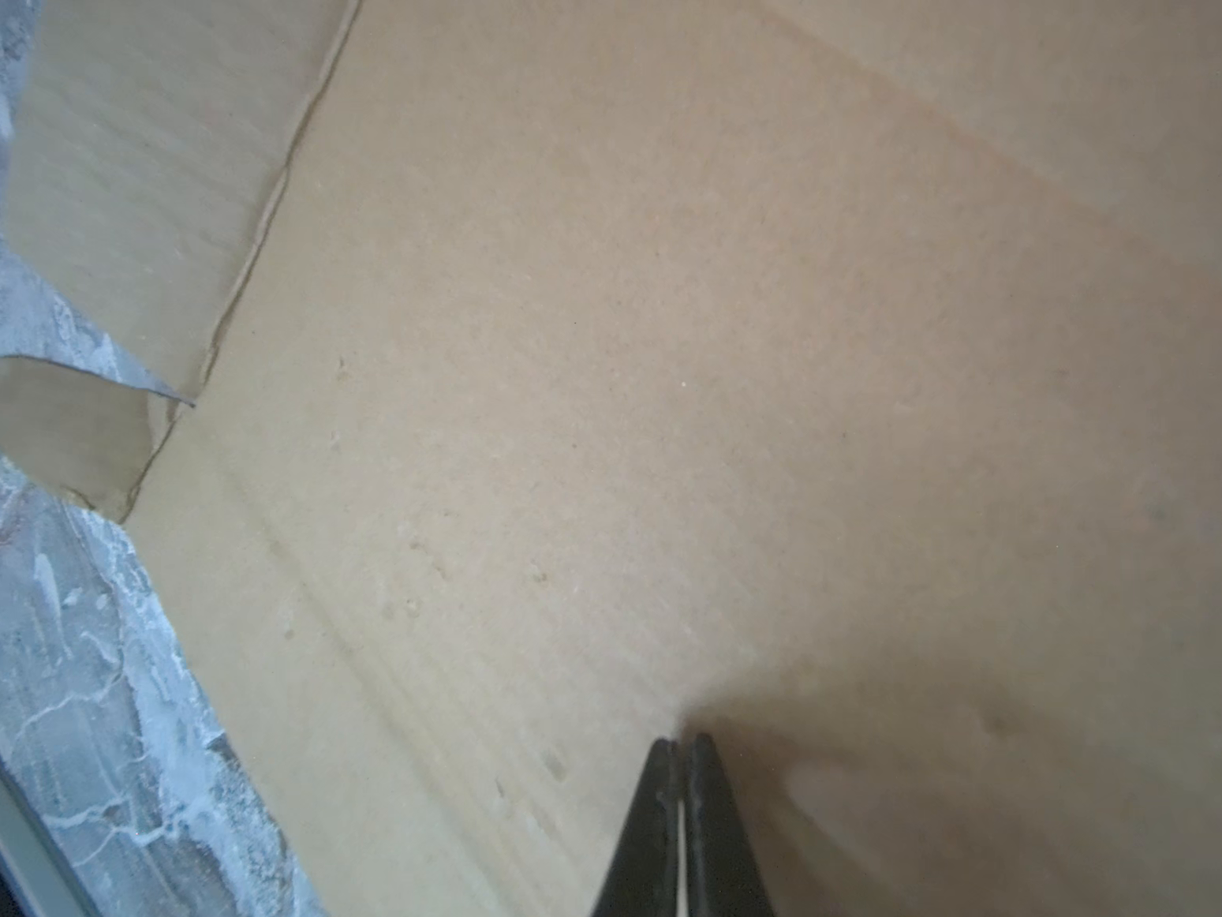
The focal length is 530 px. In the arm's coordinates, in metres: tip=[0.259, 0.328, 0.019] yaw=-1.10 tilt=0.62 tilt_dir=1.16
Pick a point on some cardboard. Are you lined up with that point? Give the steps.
Cardboard: pixel (855, 386)
Where the gripper would land if it went straight down: (689, 746)
Error right in the image ~ 0.030 m
Error up in the image ~ 0.062 m
Image right, in the arm's axes = (cos(yaw), sin(yaw)) = (cos(-1.10), sin(-1.10)) = (0.454, -0.891)
Image up, in the arm's axes = (-sin(yaw), cos(yaw)) = (0.891, 0.454)
Move = error right * image right + error up * image up = 0.030 * (0.454, -0.891) + 0.062 * (0.891, 0.454) = (0.069, 0.001) m
Goal = tip + move = (0.259, 0.328) + (0.069, 0.001) = (0.328, 0.329) m
Distance to move = sqrt(0.069**2 + 0.001**2) = 0.069 m
Lined up (within 0.02 m)? 0.069 >= 0.02, so no
